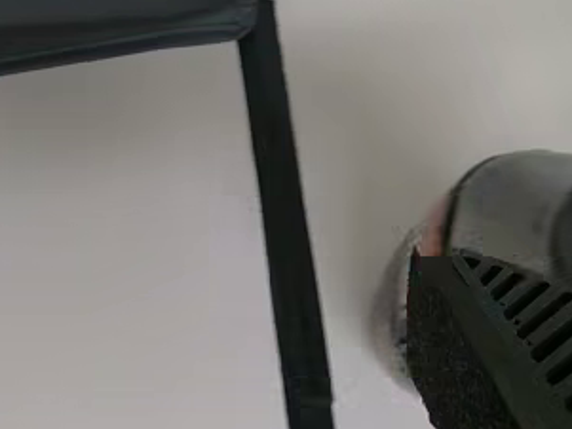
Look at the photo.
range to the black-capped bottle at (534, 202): 178 millimeters
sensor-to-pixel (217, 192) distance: 313 millimeters
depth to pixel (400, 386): 300 millimeters
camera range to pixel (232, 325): 300 millimeters
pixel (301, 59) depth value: 332 millimeters
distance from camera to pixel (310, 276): 308 millimeters
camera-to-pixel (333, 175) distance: 320 millimeters
